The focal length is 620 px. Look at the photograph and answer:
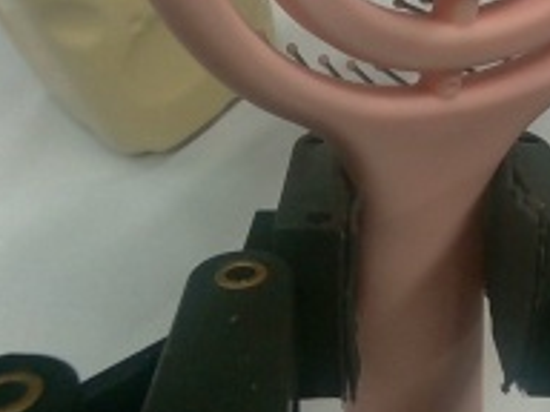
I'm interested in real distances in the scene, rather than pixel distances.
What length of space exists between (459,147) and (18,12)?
6.46 inches

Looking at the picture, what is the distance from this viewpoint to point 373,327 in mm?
93

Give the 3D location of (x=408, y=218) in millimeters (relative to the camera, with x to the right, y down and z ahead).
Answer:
(18, 2, 84)

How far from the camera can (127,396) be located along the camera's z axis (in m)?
0.072

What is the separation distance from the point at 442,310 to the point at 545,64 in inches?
1.54

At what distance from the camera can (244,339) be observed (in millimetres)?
64

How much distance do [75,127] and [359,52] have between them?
22.8cm

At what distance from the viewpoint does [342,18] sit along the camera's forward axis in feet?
0.202

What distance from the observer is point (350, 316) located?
0.271 ft

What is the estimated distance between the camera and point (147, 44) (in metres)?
0.204

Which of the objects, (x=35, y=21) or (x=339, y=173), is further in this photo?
(x=35, y=21)

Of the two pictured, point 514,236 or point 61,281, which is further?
point 61,281

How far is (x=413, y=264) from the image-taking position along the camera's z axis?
0.288ft

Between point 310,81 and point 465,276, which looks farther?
point 465,276

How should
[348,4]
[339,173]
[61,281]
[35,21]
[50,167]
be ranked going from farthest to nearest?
[50,167]
[61,281]
[35,21]
[339,173]
[348,4]

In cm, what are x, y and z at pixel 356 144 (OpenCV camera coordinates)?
(1.0, -0.8, 7.5)

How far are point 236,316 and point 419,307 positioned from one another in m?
0.034

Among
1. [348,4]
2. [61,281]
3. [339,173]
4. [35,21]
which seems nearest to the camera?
[348,4]

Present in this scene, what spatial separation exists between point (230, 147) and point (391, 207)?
176mm

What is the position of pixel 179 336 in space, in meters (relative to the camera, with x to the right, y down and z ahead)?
(-0.009, 0.013, 0.065)

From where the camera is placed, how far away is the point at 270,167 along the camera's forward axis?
247mm

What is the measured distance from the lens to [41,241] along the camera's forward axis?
0.810 ft

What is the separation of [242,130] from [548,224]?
0.195 metres
